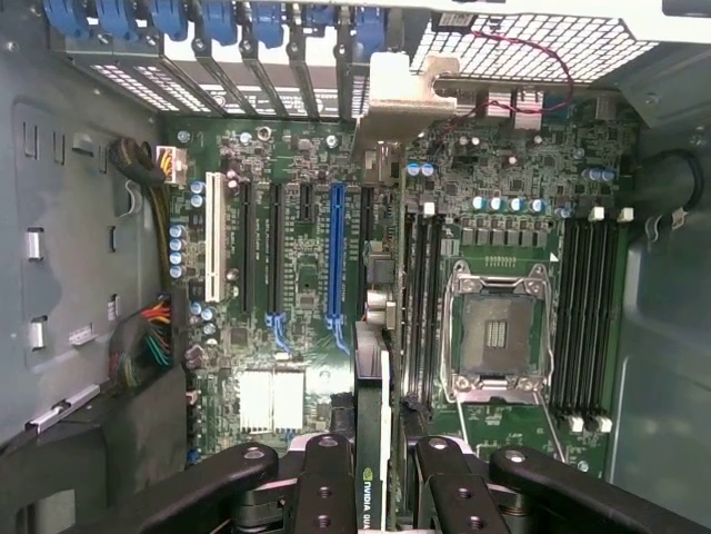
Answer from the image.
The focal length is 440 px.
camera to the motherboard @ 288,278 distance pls roughly 306 millimeters
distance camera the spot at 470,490 roughly 86 millimeters
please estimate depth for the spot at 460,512 roughly 78 millimeters
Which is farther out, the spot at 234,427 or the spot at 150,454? the spot at 234,427
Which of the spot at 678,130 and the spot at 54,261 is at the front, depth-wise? the spot at 54,261
